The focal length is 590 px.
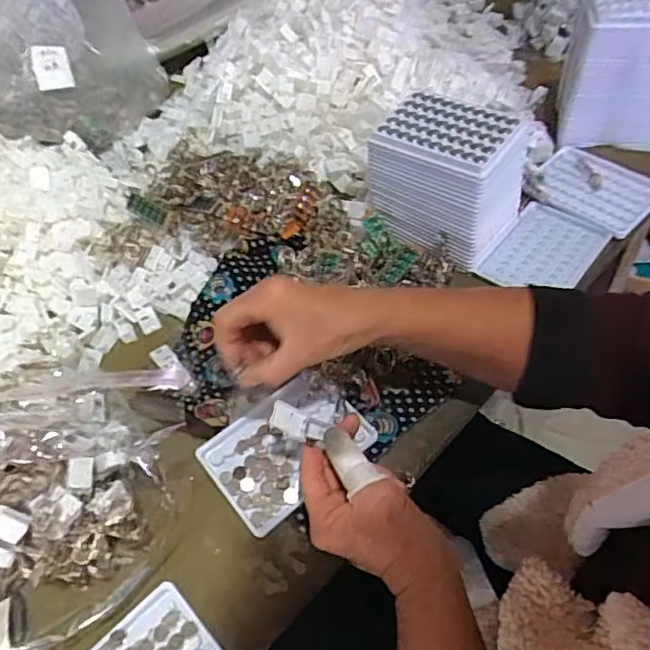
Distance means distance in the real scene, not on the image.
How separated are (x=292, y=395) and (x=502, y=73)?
504 mm

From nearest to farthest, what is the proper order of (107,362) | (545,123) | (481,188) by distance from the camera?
(481,188)
(107,362)
(545,123)

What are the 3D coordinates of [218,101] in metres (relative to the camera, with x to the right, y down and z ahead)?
(-0.133, -0.280, 0.735)

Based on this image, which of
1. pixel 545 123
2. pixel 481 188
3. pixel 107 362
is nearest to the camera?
pixel 481 188

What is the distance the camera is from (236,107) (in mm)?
712

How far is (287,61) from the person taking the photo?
69.2cm

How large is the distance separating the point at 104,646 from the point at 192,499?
11.9cm

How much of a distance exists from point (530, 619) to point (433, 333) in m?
0.194

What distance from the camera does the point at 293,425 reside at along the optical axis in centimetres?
43.1

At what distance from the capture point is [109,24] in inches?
32.26

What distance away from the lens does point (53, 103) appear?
72.9 cm

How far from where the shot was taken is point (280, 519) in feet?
1.530

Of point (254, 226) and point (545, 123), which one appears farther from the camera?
point (545, 123)

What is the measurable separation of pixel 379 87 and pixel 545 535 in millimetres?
513

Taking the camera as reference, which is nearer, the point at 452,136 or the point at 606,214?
the point at 452,136

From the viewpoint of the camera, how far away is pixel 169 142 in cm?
75.8

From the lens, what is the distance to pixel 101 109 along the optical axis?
77.2cm

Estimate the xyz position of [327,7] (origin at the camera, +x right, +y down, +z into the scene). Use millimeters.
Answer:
(3, -392, 724)

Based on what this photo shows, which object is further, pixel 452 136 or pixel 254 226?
pixel 254 226

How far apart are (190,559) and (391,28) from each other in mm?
635

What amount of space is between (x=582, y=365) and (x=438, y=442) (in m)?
0.133

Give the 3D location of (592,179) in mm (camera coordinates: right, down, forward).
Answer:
(297, -162, 653)

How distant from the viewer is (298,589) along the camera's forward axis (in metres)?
0.445
